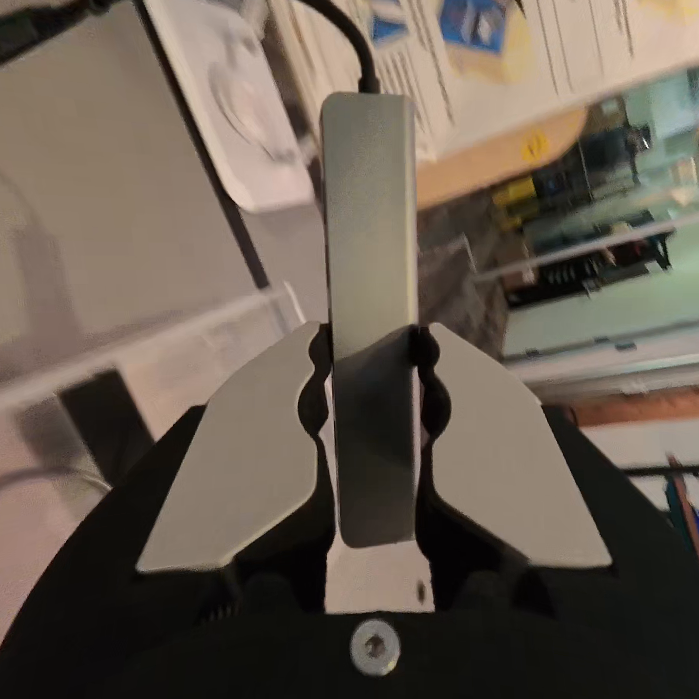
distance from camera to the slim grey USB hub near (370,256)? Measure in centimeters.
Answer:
12.4 cm.
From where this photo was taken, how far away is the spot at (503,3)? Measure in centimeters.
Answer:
33.5 cm.
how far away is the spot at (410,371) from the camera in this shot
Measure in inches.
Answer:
5.1 in.
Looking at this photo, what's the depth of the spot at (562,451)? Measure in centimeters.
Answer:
7.9 cm.
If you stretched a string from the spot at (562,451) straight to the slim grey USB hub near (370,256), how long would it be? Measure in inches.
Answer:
2.9 in.
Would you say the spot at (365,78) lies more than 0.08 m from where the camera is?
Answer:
Yes.
